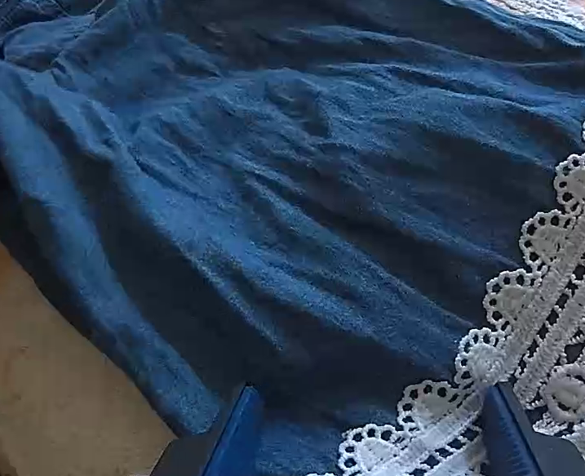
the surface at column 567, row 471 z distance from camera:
73 mm.
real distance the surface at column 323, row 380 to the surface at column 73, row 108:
136 mm.
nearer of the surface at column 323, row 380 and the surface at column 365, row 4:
The surface at column 323, row 380.
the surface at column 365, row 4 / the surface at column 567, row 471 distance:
181 mm.
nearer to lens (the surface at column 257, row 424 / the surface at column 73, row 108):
The surface at column 257, row 424.
